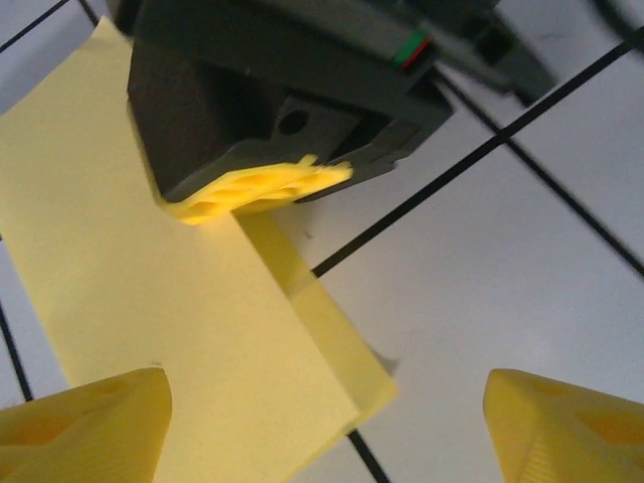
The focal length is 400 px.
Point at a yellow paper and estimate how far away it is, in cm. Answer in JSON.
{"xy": [135, 289], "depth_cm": 15.4}
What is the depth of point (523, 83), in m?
0.091
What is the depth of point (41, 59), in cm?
19.9
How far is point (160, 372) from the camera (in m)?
0.090
